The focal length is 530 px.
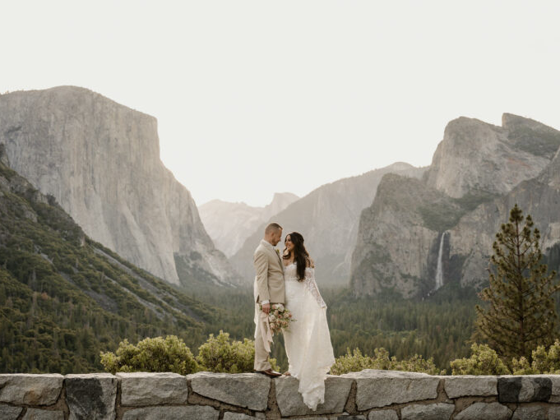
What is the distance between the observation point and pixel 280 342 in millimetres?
67872

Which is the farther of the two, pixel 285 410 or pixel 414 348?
pixel 414 348

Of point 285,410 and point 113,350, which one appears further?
point 113,350

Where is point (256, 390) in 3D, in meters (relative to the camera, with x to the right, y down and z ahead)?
(-0.37, 2.76, 8.05)

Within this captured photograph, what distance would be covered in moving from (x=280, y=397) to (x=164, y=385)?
1.79 metres

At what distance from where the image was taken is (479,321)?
102 feet

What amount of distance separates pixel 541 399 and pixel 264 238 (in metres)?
5.45

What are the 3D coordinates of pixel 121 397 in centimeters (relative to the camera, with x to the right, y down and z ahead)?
(-227, 269, 751)

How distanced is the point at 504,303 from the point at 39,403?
1059 inches

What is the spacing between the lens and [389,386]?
27.9 ft

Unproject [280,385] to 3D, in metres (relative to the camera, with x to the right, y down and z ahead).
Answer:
(0.01, 2.73, 8.18)

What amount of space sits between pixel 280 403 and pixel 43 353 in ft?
169

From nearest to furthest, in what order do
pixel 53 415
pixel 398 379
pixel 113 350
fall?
pixel 53 415, pixel 398 379, pixel 113 350

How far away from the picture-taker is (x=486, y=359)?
60.0 feet

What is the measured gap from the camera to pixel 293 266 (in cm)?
872

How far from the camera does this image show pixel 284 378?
8226 millimetres

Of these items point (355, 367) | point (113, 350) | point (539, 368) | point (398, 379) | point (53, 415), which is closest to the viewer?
point (53, 415)

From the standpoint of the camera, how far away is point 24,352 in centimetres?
5156

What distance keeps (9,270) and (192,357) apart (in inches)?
2533

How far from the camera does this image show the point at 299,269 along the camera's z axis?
8.65 meters

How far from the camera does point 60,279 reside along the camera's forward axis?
78869mm

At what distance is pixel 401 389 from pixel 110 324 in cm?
7031

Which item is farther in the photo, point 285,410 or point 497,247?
point 497,247
